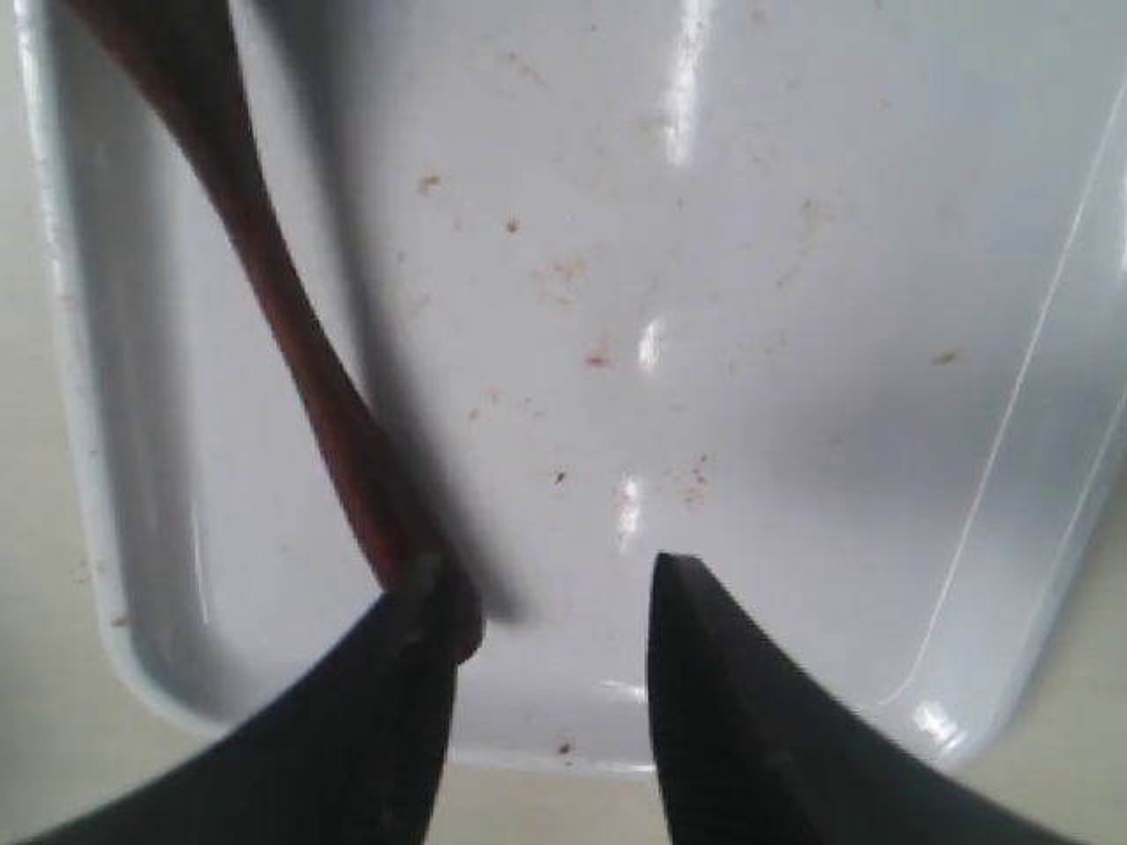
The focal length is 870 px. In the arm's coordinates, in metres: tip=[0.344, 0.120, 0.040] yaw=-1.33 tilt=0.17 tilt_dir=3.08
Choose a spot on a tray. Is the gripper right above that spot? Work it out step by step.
Tray: at (745, 286)
Going straight down, the gripper lands at: (570, 417)
Error right in the picture ≈ 0.029 m
Error up in the picture ≈ 0.028 m
Picture right, in the arm's axes = (cos(yaw), sin(yaw)) = (cos(-1.33), sin(-1.33)) = (0.238, -0.971)
Picture up, in the arm's axes = (-sin(yaw), cos(yaw)) = (0.971, 0.238)
Move = error right × picture right + error up × picture up = 0.029 × (0.238, -0.971) + 0.028 × (0.971, 0.238) = (0.034, -0.021) m
Target = tip + move = (0.344, 0.120) + (0.034, -0.021) = (0.378, 0.099) m
Length of the move = √(0.034² + (-0.021)²) = 0.040 m
Lined up (within 0.02 m)? 0.040 ≥ 0.02, so no
